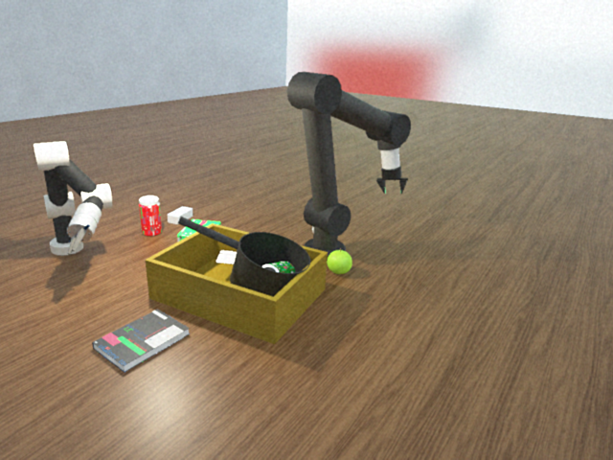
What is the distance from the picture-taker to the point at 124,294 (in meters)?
1.263

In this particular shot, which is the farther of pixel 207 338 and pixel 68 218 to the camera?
pixel 68 218

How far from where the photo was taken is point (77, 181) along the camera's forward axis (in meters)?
1.325

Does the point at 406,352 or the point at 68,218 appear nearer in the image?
the point at 406,352

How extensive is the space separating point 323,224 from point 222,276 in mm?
351

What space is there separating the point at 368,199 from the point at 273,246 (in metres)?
0.872

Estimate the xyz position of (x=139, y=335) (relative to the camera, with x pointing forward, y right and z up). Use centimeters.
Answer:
(106.9, -39.6, -25.1)

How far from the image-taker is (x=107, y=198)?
137.7 centimetres

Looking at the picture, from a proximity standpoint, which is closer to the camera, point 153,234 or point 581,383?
point 581,383

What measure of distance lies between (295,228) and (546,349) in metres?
0.916

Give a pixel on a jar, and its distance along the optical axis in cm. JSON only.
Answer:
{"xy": [150, 216], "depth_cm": 159.4}

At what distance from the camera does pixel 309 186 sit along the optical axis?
7.369ft

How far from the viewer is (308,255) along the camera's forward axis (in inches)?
50.05

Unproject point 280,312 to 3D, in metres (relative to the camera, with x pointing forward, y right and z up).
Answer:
(1.090, -0.063, -0.197)

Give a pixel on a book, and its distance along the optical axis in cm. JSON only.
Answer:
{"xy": [140, 339], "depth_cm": 105.6}

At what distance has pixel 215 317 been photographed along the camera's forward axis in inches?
45.65

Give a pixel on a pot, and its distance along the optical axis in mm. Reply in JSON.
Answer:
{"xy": [260, 253], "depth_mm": 1338}

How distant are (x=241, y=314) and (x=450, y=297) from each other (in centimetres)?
61.4

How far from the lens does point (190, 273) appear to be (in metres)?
1.151

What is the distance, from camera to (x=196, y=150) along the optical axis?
9.213 ft
